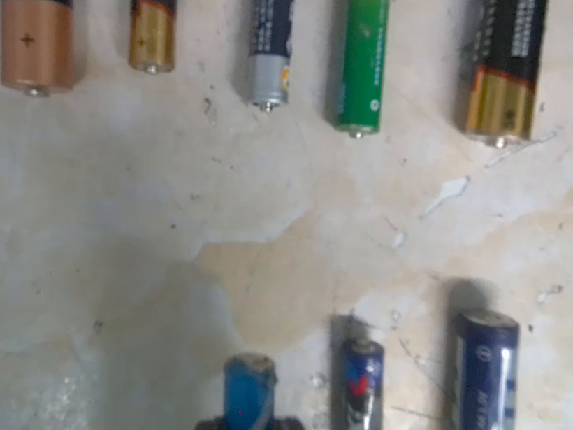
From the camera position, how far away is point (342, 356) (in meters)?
0.119

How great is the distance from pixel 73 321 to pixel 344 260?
0.065 meters

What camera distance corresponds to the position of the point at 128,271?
10.9 centimetres

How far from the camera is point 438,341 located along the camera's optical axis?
0.405 ft

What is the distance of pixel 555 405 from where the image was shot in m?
0.131

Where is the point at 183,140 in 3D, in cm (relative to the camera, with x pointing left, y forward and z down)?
(2.4, 10.7, -1.6)

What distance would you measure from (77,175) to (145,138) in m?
0.017

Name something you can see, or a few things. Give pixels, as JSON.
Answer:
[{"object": "thin blue battery", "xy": [249, 386]}]

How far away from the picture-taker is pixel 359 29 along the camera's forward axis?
10.2 centimetres

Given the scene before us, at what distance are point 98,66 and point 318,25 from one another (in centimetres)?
5.2

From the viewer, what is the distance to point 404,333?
12.2 centimetres

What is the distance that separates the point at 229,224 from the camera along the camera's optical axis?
0.365 ft

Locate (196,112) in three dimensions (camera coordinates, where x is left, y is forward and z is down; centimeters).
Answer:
(2.1, 10.7, -2.3)

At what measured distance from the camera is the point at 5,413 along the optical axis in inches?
4.27

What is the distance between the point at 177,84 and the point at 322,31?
0.119 ft
